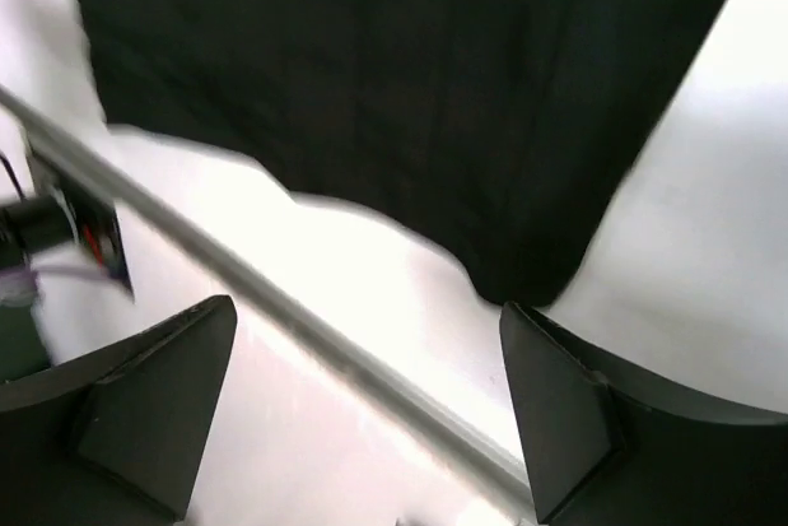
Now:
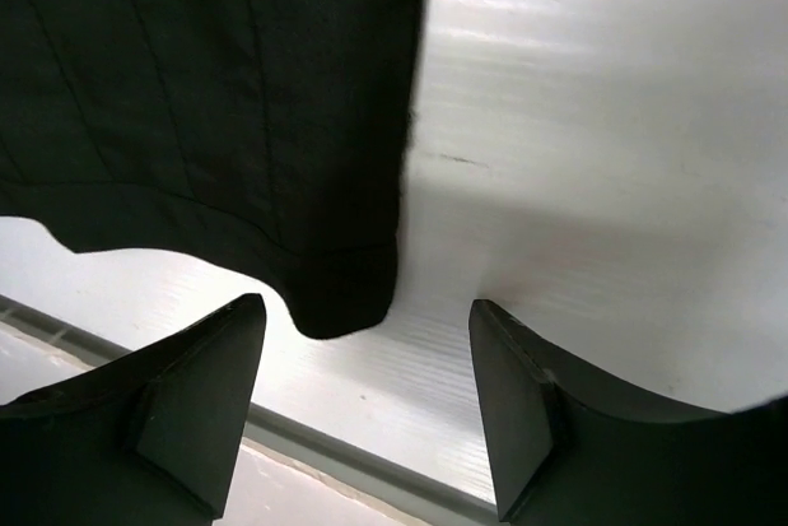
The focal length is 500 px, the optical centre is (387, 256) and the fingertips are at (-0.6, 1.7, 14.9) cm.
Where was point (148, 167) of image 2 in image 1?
[395, 146]
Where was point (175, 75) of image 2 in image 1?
[458, 79]
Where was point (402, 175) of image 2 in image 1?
[610, 203]
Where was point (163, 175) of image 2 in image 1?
[407, 154]
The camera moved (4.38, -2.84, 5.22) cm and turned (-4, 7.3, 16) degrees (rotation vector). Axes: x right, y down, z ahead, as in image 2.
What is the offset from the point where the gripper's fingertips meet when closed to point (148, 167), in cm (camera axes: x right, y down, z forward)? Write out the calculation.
Same point in image 1: (395, 146)
Lens distortion: small
With the camera's turn undone = (395, 146) rotated by (4, -7.3, -16) degrees = (295, 119)
Parallax in x = 295 - 148 = 147 px
Pixels from centre = 295 - 387 = -92 px
Depth = (focal length · move right - pixels from centre · move ahead) / parallax = (500 · 4.38 - (-92) · 5.22) / 147 = (2190 - (-480.24)) / 147 = 2670.24 / 147 = 18.2 cm
Right of the camera = (x - centre x) · depth / focal length = (148 - 387) · 18.2 / 500 = -8.7 cm
Down from the camera = (y - centre y) · depth / focal length = (167 - 256) · 18.2 / 500 = -3.2 cm
From the fingertips = (right, down, depth) - fingertips = (-8.7, -3.2, 18.2) - (-0.6, 1.7, 14.9) = (-8.1, -4.9, 3.3) cm
Between the fingers? no
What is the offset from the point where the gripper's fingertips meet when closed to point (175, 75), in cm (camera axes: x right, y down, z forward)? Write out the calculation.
Same point in image 1: (458, 79)
Lens distortion: small
With the camera's turn undone = (458, 79) rotated by (4, -7.3, -16) degrees = (338, 36)
Parallax in x = 338 - 175 = 163 px
Pixels from centre = 338 - 387 = -49 px
Depth = (focal length · move right - pixels from centre · move ahead) / parallax = (500 · 4.38 - (-49) · 5.22) / 163 = (2190 - (-255.78)) / 163 = 2445.78 / 163 = 15.0 cm
Right of the camera = (x - centre x) · depth / focal length = (175 - 387) · 15.0 / 500 = -6.4 cm
Down from the camera = (y - centre y) · depth / focal length = (75 - 256) · 15.0 / 500 = -5.4 cm
From the fingertips = (right, down, depth) - fingertips = (-6.4, -5.4, 15.0) - (-0.6, 1.7, 14.9) = (-5.8, -7.1, 0.1) cm
Between the fingers? no
